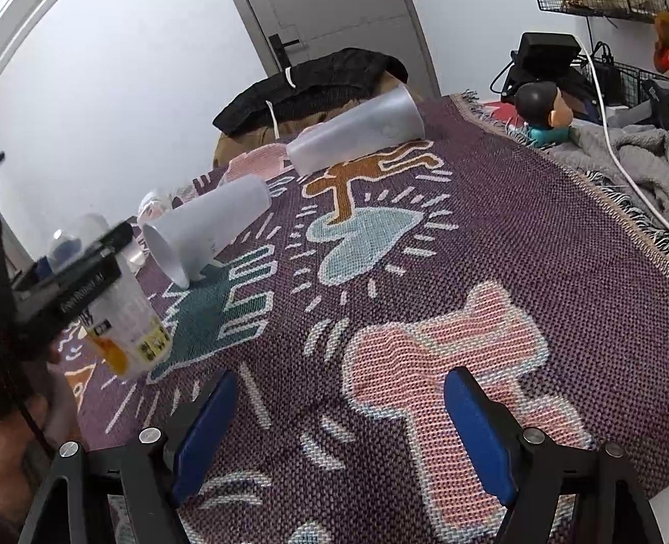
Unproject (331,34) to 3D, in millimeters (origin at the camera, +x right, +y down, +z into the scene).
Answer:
(-19, -1270, 1327)

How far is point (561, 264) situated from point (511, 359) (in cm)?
8.1

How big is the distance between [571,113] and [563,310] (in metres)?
0.263

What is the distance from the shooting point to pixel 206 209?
1.039 ft

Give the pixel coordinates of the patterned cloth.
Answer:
(513, 223)

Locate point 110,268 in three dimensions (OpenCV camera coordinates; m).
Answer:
(-0.133, -0.004, 0.152)

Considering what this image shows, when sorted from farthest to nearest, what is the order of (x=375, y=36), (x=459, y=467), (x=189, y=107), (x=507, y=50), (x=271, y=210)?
(x=189, y=107) > (x=375, y=36) > (x=507, y=50) > (x=271, y=210) > (x=459, y=467)

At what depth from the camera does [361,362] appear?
174 mm

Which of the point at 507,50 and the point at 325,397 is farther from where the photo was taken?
the point at 507,50

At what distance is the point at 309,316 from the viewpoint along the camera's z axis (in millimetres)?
216

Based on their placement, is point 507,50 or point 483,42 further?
point 483,42

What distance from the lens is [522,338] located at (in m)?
0.146

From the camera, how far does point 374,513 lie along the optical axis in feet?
0.360

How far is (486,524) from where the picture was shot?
0.284 feet

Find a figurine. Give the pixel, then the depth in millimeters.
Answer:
[544,111], 247 millimeters

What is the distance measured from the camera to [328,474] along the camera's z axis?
0.131m

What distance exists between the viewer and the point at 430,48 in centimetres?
134.1

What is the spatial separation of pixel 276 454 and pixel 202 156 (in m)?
1.909

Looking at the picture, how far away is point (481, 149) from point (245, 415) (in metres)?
0.364
